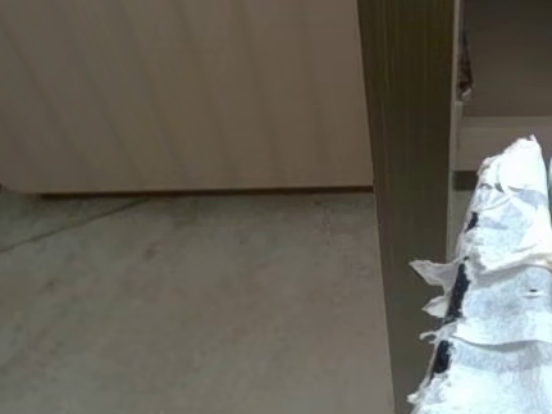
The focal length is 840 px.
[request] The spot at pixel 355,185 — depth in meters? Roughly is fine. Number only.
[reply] 0.83
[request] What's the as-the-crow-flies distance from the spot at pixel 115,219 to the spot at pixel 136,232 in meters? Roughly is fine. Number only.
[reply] 0.03
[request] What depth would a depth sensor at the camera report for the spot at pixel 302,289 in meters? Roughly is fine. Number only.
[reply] 0.82
